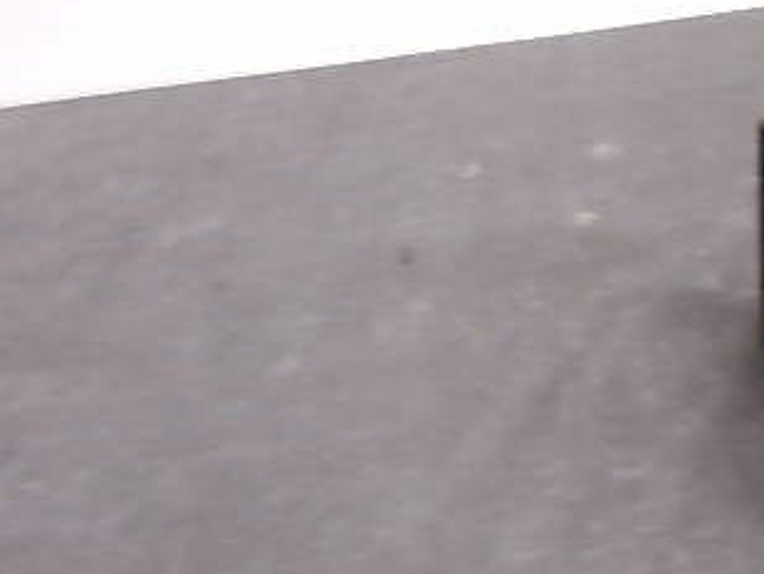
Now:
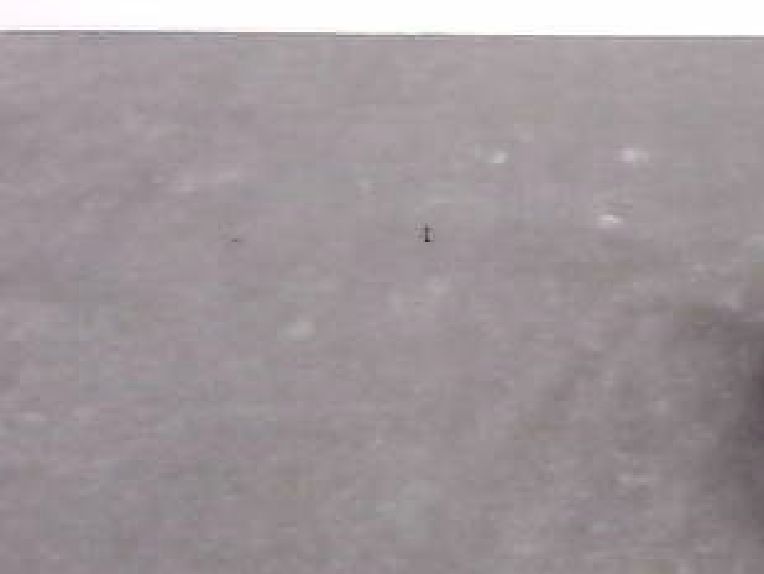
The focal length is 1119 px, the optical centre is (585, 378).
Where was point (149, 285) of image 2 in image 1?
[139, 342]
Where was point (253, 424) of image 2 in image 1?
[248, 466]
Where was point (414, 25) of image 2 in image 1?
[380, 50]
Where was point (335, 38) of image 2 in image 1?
[304, 73]
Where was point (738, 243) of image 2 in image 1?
[715, 224]
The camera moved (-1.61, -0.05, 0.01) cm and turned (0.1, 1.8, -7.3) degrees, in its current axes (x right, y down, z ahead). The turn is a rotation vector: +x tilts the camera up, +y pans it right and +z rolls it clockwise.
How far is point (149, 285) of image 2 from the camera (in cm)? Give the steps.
Match in image 1: (139, 342)
Lens distortion: small
With the camera's turn undone = (139, 342) rotated by (-0.1, -1.8, 7.3) degrees = (106, 284)
Parallax in x = 106 - 149 = -43 px
Pixels from centre = 106 - 585 = -479 px
Depth = (focal length * move right - pixels from centre * move ahead) / parallax = (1119 * (-1.61) - (-479) * 0.01) / (-43) = (-1801.59 - (-4.79)) / (-43) = -1796.8 / (-43) = 41.8 cm
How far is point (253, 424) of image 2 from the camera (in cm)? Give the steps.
Match in image 1: (248, 466)
Lens distortion: small
With the camera's turn undone = (248, 466) rotated by (-0.1, -1.8, 7.3) degrees = (201, 423)
Parallax in x = 201 - 253 = -52 px
Pixels from centre = 201 - 585 = -384 px
Depth = (focal length * move right - pixels from centre * move ahead) / parallax = (1119 * (-1.61) - (-384) * 0.01) / (-52) = (-1801.59 - (-3.84)) / (-52) = -1797.75 / (-52) = 34.6 cm
